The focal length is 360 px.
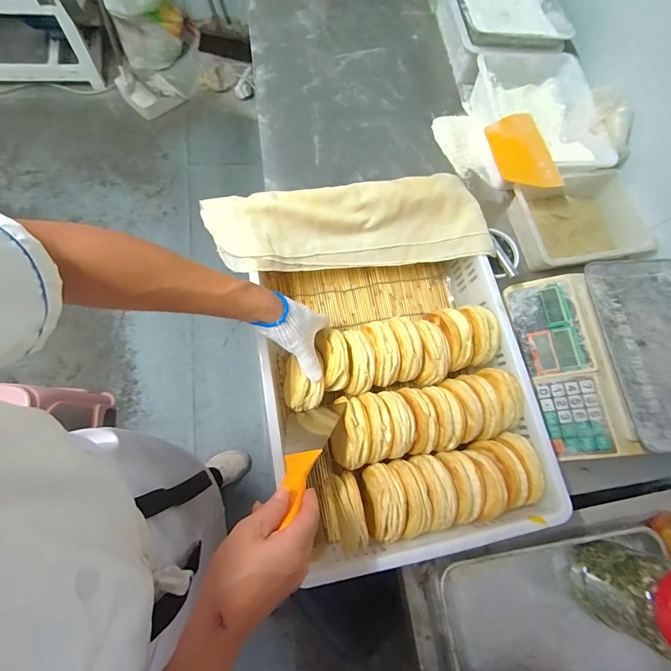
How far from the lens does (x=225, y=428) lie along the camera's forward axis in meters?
1.388

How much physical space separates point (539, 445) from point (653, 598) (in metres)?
0.247

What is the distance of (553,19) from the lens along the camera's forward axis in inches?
37.40

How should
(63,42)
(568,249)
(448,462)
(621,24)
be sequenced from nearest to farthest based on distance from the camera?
(448,462) → (568,249) → (621,24) → (63,42)

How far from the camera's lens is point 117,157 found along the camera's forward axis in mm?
1748

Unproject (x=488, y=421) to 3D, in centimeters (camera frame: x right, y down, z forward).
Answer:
(24.4, 13.7, 57.0)

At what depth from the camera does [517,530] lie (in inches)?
19.79

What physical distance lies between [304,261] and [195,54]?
2.288 m

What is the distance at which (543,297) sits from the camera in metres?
0.693

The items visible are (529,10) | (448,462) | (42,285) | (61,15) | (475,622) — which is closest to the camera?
(42,285)

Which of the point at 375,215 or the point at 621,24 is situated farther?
the point at 621,24

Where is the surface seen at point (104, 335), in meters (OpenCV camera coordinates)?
(-0.947, -0.001, 1.465)

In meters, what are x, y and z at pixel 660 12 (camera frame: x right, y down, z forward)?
(1.163, -1.159, 1.281)

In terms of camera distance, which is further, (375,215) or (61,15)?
(61,15)

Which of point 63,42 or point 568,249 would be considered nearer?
point 568,249

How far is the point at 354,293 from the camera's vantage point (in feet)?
2.319

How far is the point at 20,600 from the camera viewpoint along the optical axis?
21.9 cm

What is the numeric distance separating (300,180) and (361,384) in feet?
1.633

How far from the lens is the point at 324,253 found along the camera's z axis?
2.156 feet

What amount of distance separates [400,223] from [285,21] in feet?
2.511

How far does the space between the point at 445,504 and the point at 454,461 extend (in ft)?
0.209

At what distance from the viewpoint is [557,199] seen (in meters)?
0.832

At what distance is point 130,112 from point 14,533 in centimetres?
226.5
